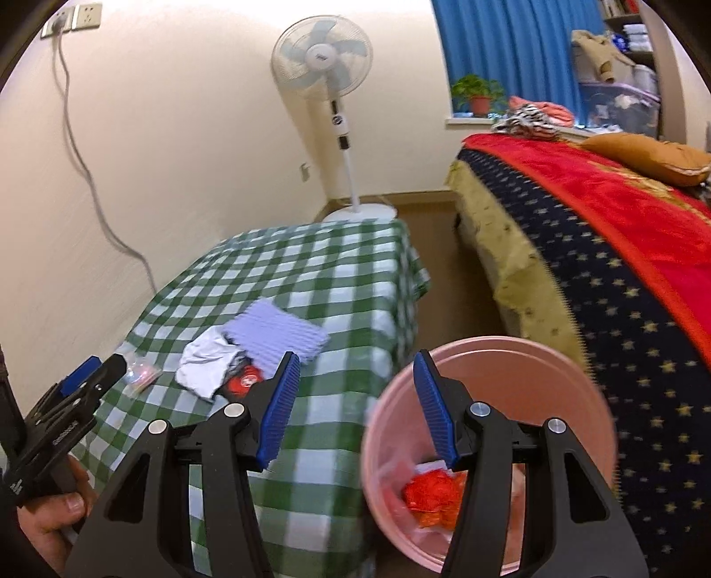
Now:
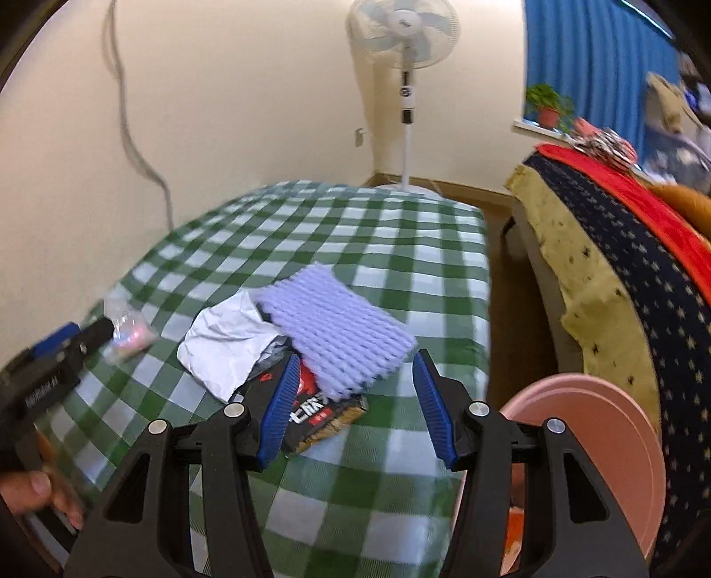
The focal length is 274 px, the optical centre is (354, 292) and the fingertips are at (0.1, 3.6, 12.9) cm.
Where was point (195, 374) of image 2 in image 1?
[189, 387]
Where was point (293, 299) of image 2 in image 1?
[246, 325]
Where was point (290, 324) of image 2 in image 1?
[244, 342]
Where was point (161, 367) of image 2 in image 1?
[166, 390]
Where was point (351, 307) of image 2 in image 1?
[284, 322]
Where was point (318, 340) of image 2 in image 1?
[262, 348]
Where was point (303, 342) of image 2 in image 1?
[252, 351]
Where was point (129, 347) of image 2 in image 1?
[142, 383]
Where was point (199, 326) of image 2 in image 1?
[187, 356]
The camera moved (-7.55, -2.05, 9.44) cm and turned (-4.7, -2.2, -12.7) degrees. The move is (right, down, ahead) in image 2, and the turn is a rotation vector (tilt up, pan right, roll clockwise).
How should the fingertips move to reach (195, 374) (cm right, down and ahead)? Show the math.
Match in image 1: (189, 387)
Lens distortion: large, but it mostly cancels out here
Without the rotation = (189, 387) rotated by (4.7, 2.2, 12.7) degrees = (192, 325)
Shift in y = 325 − 374 = -49 px
Pixels from centre = 325 − 292 = 33 px
Depth = (focal length × move down − pixels from centre × move ahead) / shift = (274 × (-2.05) − 33 × 9.44) / (-49) = (-561.7 − 311.52) / (-49) = -873.22 / (-49) = 17.8 cm
Right of the camera ≈ -12.3 cm
Down from the camera ≈ 6.4 cm
From the fingertips = (right, down, depth) − fingertips = (-12.3, 6.4, 17.8) − (0.1, 3.6, 12.9) = (-12.4, 2.8, 4.9) cm
Between the fingers? no
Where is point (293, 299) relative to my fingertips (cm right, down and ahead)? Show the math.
Match in image 1: (246, 325)
Lens distortion: too large to triangulate
Estimated depth ≈ 24.4 cm
Right of the camera ≈ -5.6 cm
Down from the camera ≈ 0.6 cm
From the fingertips = (right, down, depth) − fingertips = (-5.6, 0.6, 24.4) − (0.1, 3.6, 12.9) = (-5.7, -3.0, 11.5) cm
Between the fingers? no
